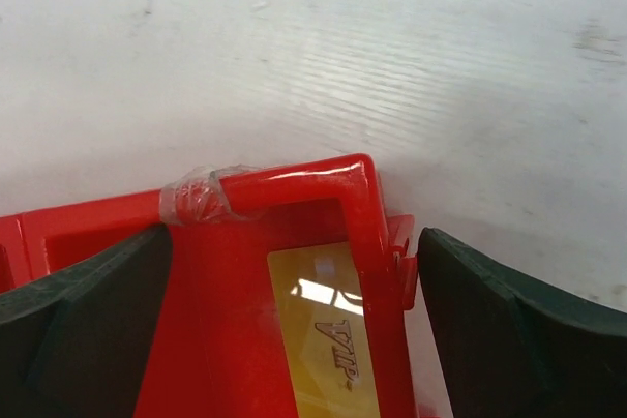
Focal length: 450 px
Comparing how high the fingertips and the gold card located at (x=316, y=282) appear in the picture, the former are higher.
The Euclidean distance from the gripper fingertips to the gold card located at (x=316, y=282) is 5.4 centimeters.
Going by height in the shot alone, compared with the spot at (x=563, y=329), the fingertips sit higher.
